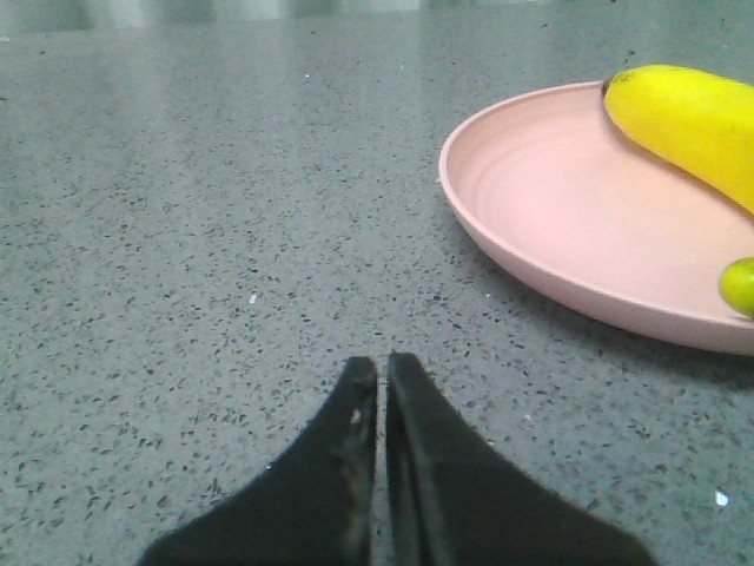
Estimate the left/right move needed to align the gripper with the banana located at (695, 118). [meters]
0.139 meters right
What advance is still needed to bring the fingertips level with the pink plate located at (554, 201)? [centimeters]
15.9 centimeters
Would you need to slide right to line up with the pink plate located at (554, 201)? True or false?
true
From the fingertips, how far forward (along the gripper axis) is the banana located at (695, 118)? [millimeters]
157 millimeters
